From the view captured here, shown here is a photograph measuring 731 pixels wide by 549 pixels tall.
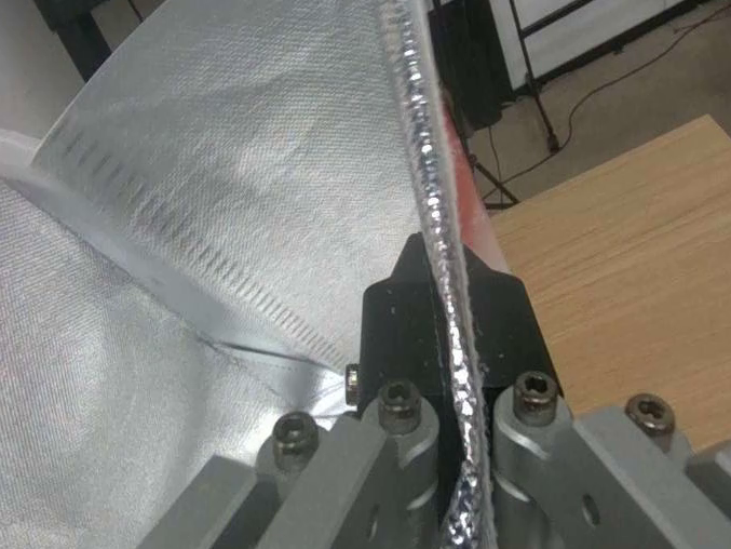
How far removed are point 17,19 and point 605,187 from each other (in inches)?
33.07

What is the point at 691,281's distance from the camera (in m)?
0.47

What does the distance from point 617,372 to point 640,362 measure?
2.0 centimetres

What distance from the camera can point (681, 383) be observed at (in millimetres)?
406

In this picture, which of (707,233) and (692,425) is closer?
(692,425)

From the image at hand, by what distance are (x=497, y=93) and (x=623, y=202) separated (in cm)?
227.9

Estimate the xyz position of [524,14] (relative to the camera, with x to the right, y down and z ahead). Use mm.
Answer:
(837, -1029, 2728)

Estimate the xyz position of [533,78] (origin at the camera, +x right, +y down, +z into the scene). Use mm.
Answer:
(896, -783, 2758)

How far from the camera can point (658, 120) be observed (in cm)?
206.7

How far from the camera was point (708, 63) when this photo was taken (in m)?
2.15

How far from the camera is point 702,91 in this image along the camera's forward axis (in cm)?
205.0

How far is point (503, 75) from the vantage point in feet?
8.80

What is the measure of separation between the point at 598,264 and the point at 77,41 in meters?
0.77

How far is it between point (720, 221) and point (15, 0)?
3.113 ft

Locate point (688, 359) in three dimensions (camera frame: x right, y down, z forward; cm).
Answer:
(26.2, 5.2, 41.6)

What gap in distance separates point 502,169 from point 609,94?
557 millimetres

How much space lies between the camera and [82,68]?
0.81 m

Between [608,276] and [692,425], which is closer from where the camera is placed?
[692,425]

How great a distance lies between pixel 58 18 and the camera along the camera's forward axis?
645 millimetres

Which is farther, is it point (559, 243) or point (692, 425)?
point (559, 243)

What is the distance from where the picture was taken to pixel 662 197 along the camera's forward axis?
55.8 centimetres
